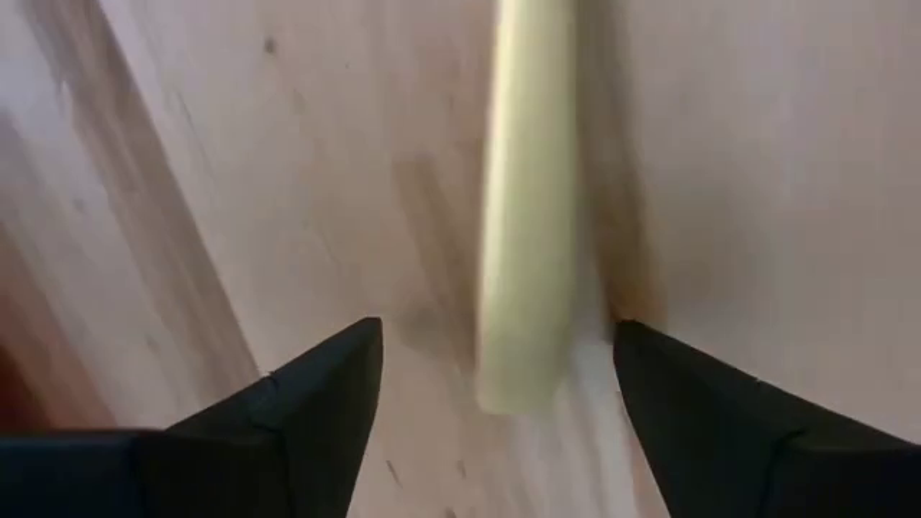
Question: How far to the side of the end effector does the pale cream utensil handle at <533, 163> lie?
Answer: About 0.4 cm to the right.

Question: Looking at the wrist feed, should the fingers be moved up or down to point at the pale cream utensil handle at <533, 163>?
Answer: Go up.

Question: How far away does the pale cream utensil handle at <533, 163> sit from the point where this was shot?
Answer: The depth is 9.5 cm.

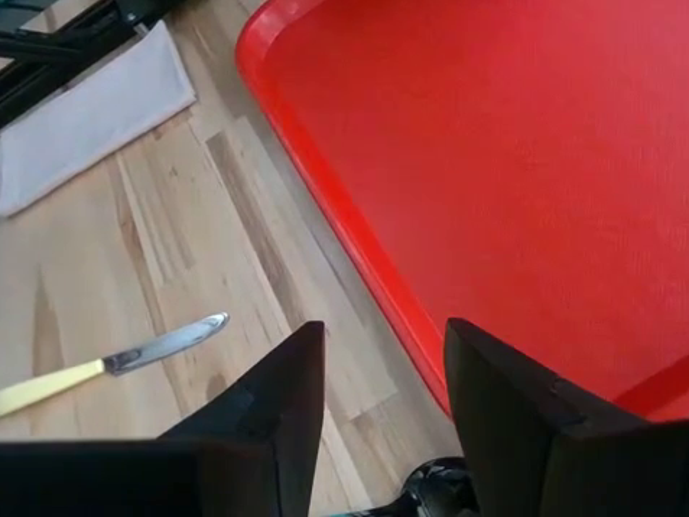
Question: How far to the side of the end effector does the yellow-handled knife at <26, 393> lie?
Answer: About 25.2 cm to the left.

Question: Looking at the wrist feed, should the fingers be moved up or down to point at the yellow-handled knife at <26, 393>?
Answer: Go down.

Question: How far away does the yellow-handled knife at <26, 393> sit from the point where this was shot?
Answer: The depth is 36.1 cm.

